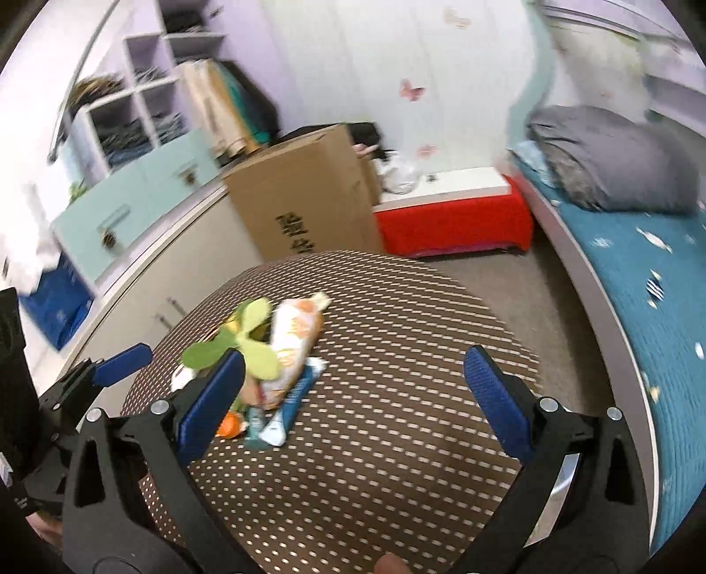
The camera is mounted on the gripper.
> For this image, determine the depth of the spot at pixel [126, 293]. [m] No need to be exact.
Roughly 0.56 m
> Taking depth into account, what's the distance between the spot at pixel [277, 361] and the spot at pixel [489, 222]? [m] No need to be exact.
Roughly 1.24 m
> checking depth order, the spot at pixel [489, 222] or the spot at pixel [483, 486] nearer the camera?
The spot at pixel [483, 486]
